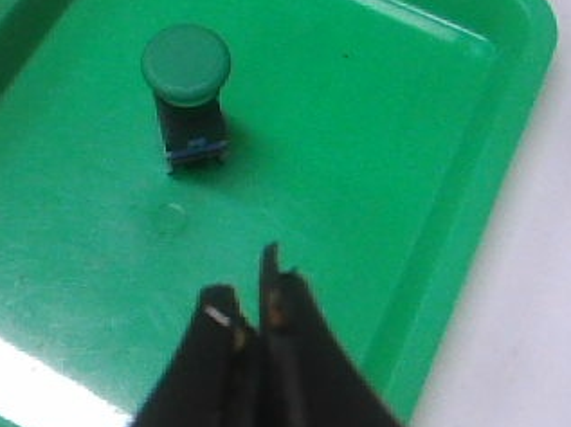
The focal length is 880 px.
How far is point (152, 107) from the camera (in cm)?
44.5
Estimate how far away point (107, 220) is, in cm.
41.3
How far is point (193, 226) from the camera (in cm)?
41.4
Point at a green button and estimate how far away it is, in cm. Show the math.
Pixel: (186, 56)
Edge pixels: (143, 64), (229, 64)
Size in the image = 229 - 143 = 86 px
Physical size: about 3.6 cm
Distance from the camera = focal length * physical size / size in the image = 880 * 3.6 / 86 = 36.8 cm
